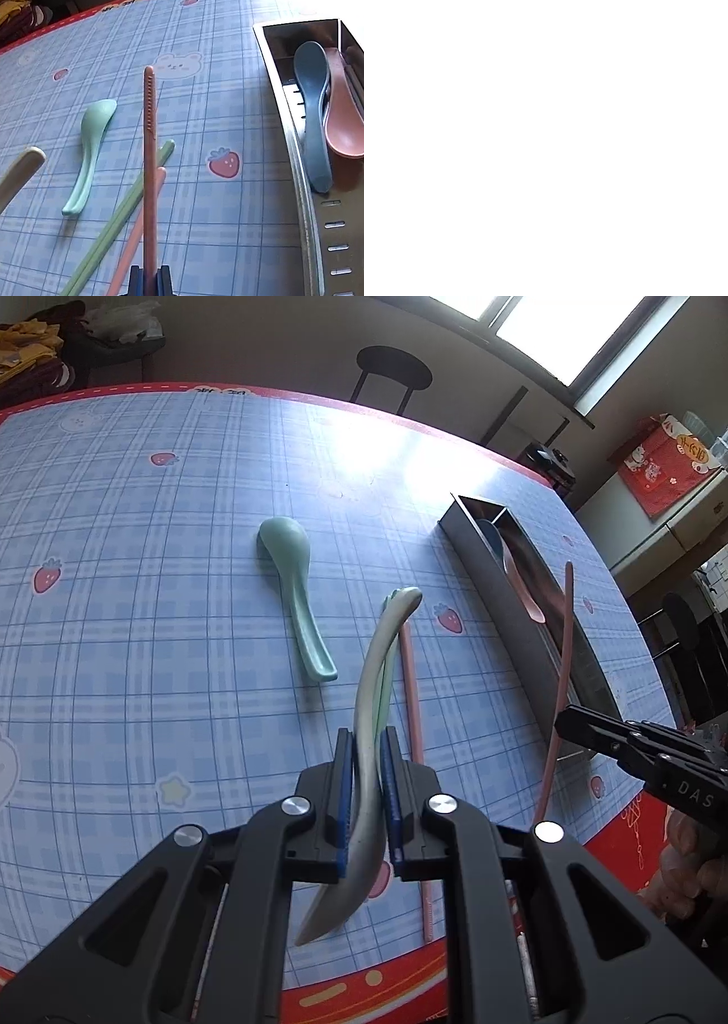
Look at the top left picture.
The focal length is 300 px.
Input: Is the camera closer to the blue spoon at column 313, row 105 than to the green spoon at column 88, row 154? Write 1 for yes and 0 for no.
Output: 1
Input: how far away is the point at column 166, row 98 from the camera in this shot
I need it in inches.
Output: The depth is 12.1 inches.
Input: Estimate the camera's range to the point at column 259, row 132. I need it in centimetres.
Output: Maybe 24.8 centimetres.
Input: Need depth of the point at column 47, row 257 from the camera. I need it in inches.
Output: Roughly 9.1 inches from the viewpoint.
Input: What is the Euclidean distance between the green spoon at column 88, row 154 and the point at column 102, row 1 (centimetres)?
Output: Roughly 112.2 centimetres in a straight line.
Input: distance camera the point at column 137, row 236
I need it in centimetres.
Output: Maybe 22.0 centimetres.
